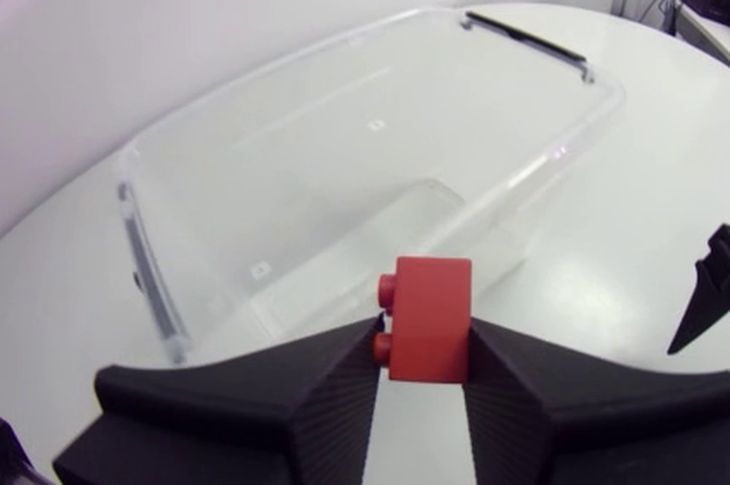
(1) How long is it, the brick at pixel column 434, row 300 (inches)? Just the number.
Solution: 1.3
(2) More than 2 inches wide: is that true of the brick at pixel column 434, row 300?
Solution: No.
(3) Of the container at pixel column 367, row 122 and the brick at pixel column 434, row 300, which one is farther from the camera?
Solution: container
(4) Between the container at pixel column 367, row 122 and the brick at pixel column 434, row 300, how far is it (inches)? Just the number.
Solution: 9.4
